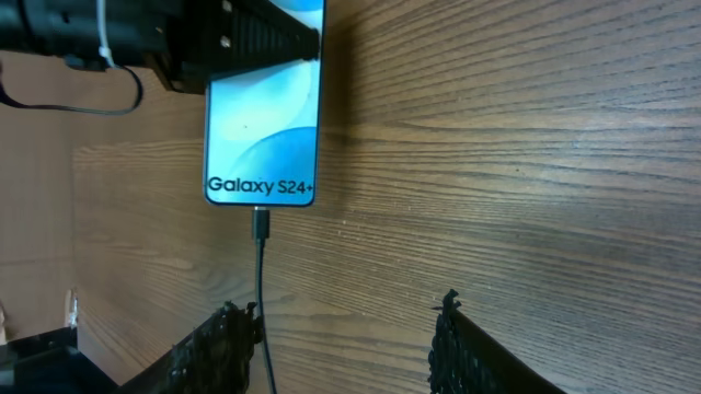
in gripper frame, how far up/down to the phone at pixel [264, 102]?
Up 29mm.
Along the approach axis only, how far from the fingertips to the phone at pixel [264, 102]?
168mm.
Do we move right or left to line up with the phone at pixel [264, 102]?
Left.
